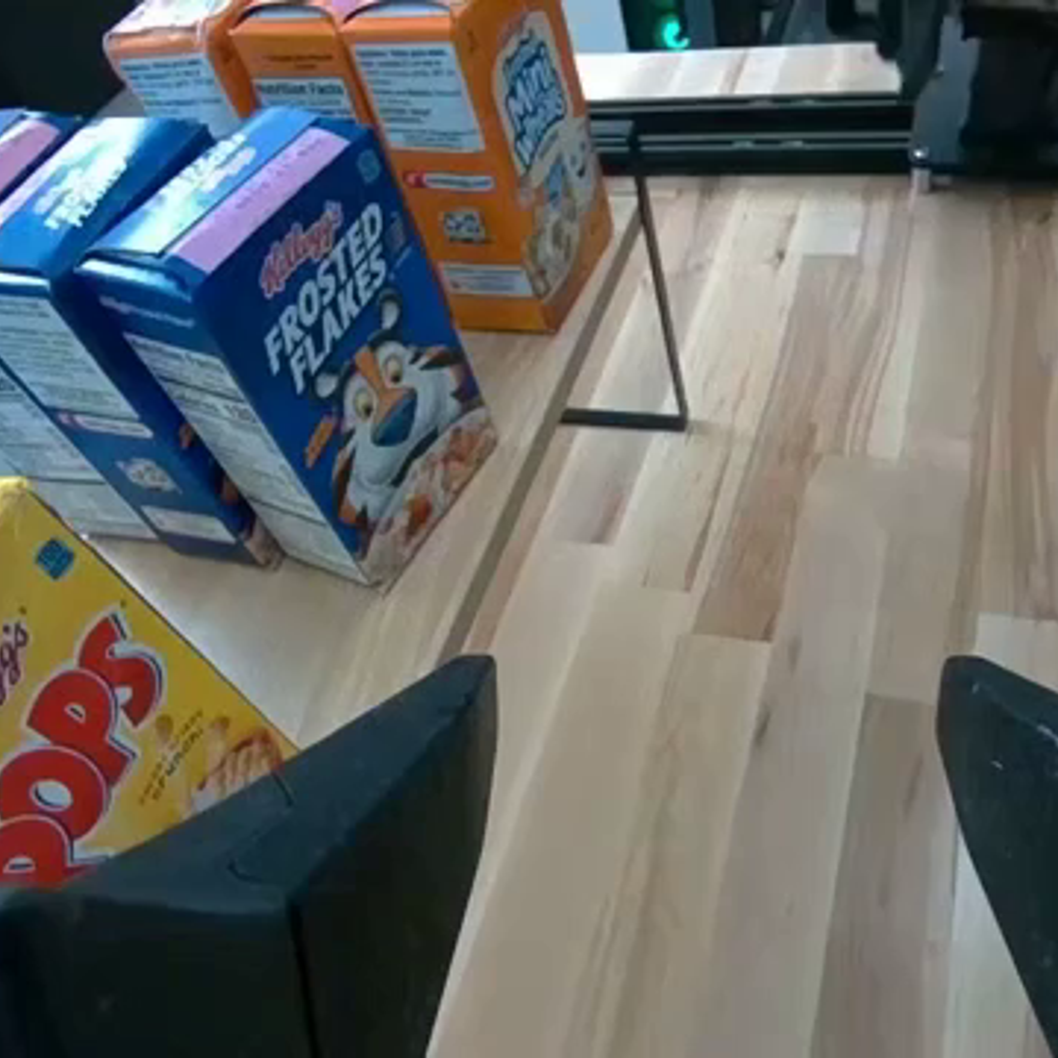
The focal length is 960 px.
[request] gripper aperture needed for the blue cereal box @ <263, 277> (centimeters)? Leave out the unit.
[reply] 8.0
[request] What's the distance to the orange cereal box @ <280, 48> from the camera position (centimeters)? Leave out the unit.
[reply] 30.1
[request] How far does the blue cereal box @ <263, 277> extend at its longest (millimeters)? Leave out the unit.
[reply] 124
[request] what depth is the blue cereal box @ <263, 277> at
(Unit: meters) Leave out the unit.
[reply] 0.229
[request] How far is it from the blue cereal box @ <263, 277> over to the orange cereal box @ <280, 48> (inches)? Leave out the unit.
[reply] 4.7
